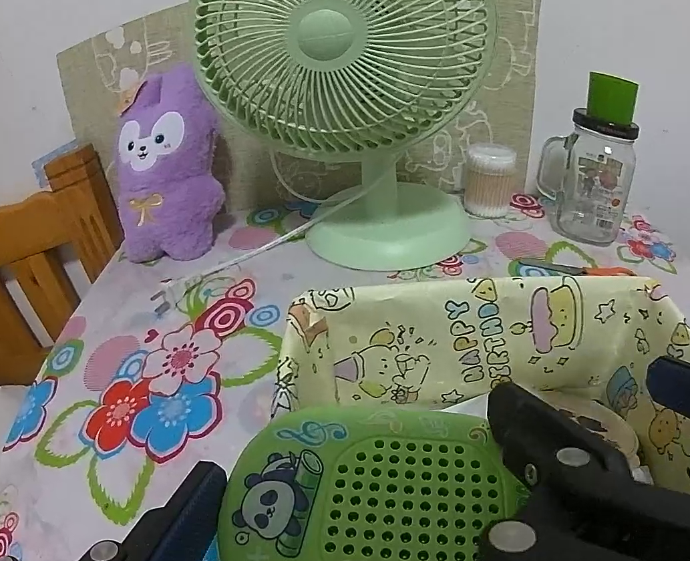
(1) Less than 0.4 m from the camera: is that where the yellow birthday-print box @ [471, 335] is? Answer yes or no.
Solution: Yes.
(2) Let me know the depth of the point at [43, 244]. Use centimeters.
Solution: I'd estimate 49.7 cm.
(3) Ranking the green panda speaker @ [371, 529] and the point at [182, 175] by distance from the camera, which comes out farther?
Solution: The point at [182, 175] is deeper.
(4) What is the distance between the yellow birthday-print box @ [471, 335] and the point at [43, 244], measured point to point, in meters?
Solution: It's about 0.607 m.
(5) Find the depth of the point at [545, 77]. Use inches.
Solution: About 17.0 in from the camera.
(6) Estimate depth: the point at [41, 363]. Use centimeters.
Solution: It's about 63.5 cm away.
